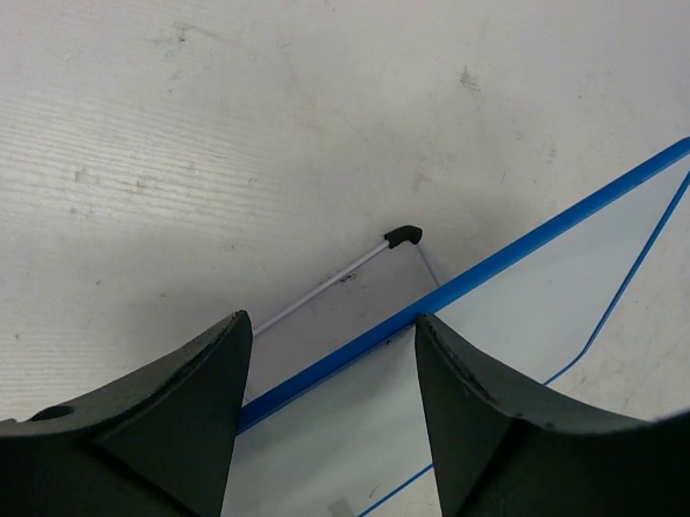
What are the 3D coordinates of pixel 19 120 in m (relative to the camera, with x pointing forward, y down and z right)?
(0.237, -0.070, -0.166)

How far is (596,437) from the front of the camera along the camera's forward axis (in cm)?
4.2

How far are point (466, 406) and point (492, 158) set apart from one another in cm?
29.2

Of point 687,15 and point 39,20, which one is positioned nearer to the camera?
point 39,20

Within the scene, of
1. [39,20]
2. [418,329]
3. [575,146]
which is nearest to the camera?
[418,329]

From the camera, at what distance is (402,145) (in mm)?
317

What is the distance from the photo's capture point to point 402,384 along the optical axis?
182 mm

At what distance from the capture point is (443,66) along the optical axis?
1.067 ft

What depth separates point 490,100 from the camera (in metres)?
0.342

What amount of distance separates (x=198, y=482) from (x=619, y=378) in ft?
1.413

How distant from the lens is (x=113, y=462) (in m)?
0.063

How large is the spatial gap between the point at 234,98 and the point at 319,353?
167 millimetres

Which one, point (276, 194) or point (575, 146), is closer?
point (276, 194)

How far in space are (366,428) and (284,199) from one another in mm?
152

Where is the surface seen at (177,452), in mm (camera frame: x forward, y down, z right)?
(85, 36, -31)

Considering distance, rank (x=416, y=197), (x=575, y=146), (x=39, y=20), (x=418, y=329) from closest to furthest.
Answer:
(x=418, y=329), (x=39, y=20), (x=416, y=197), (x=575, y=146)

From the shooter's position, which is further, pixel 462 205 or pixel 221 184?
pixel 462 205

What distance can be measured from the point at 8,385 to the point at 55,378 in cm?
2.2

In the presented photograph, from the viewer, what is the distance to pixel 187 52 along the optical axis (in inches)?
10.40

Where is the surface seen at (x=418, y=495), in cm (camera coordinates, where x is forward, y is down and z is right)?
(34.0, 17.7, 5.5)

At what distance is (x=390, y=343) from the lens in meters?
0.153

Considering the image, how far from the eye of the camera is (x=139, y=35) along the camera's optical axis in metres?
0.254

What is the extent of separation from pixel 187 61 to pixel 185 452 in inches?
9.34
